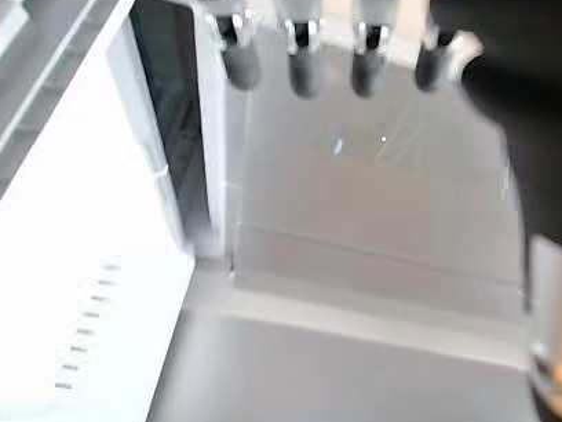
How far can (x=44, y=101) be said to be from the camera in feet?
0.92

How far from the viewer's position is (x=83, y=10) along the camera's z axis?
1.034 ft

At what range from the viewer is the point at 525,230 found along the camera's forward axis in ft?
0.24

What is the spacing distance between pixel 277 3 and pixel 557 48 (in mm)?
110

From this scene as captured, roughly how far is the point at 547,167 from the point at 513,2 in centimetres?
2.4

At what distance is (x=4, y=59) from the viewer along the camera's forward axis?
0.29m

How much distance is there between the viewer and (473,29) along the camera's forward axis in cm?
6.0

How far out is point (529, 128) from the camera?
5.8 centimetres

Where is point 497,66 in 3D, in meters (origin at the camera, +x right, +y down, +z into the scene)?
(0.032, -0.022, 0.060)

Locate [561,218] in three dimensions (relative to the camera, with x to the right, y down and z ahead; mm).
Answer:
(45, 1, 63)

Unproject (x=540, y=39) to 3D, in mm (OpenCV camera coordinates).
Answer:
(33, -22, 51)

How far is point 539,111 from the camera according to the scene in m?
0.06

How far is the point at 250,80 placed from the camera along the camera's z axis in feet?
0.56

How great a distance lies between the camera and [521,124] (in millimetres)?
59

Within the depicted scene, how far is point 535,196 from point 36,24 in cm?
33.4
